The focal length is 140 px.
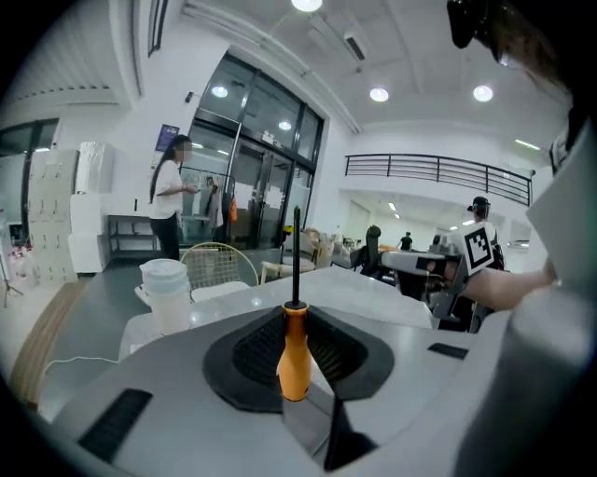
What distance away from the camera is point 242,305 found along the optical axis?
1.360ft

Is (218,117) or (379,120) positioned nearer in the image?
(218,117)

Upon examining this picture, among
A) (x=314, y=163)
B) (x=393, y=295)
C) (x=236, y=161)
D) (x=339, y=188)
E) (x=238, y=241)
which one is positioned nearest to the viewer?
(x=393, y=295)

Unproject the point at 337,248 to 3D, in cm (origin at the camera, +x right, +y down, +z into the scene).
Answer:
(135.6, 31.2, 441.8)

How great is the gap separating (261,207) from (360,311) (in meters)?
3.164

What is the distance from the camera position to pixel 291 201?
12.788 feet

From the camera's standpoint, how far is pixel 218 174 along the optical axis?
223.5 centimetres

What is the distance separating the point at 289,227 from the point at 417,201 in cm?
408.4

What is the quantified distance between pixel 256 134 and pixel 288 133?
1126 millimetres

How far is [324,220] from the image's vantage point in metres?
4.628

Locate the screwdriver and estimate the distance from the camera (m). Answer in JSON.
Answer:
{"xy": [294, 349], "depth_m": 0.097}

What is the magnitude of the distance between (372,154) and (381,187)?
1.260 metres

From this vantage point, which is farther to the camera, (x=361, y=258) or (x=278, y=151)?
(x=278, y=151)

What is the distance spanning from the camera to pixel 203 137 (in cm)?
198.2

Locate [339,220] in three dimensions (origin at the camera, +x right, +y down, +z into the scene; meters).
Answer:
(1.705, -0.715, 5.292)

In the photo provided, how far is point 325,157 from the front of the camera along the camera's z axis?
12.851ft

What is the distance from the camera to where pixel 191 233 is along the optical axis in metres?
2.303

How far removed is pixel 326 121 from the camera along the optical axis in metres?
3.722
